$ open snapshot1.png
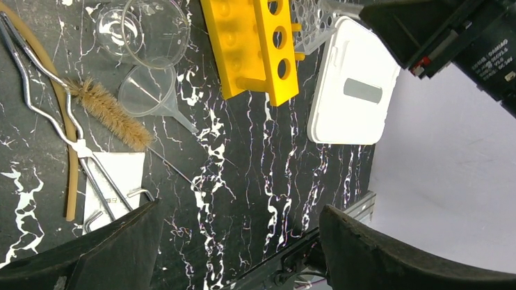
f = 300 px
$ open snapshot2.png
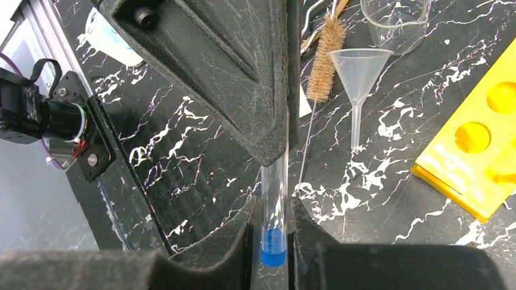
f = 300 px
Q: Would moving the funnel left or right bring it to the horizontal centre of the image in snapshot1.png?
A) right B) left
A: A
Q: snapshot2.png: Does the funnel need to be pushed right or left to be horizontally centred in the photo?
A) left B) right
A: A
